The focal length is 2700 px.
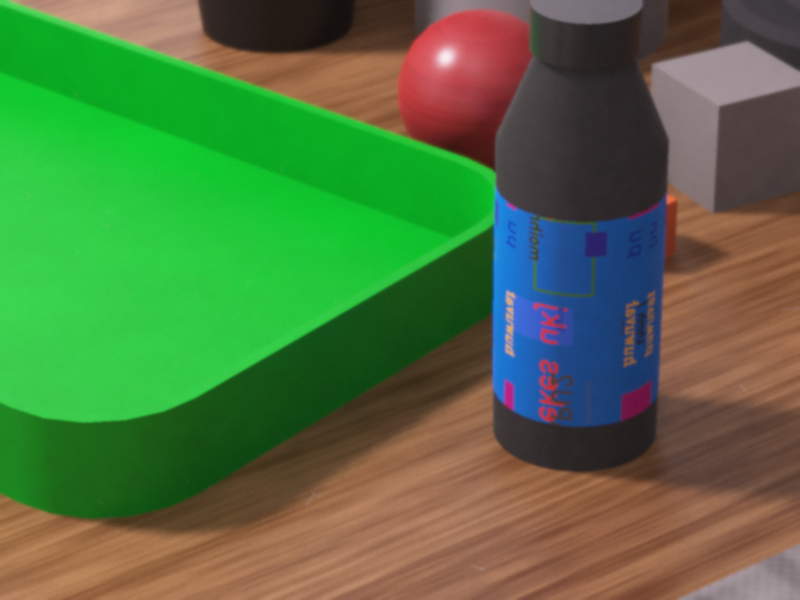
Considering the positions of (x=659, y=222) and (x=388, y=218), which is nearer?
(x=659, y=222)

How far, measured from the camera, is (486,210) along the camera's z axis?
860 millimetres

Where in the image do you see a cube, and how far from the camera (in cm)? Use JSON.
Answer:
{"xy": [730, 125], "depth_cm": 88.9}

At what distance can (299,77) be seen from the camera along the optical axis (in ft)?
3.29

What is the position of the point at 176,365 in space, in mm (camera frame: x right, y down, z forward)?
(-67, 20, 809)

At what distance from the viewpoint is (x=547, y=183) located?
2.362 feet

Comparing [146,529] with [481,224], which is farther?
[481,224]

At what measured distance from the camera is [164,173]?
92.5 centimetres

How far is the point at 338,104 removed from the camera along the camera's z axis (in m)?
0.98

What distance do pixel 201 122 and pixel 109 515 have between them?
232 mm

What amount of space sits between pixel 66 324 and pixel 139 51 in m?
0.15

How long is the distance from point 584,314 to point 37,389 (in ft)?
0.56

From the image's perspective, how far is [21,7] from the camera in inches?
38.71

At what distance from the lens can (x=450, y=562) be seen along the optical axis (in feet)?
2.37

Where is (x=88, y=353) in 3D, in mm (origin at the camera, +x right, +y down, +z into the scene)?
(-94, 16, 816)

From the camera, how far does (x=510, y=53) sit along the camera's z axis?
0.90m

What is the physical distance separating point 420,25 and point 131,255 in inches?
8.02

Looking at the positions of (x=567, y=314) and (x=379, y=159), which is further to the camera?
(x=379, y=159)
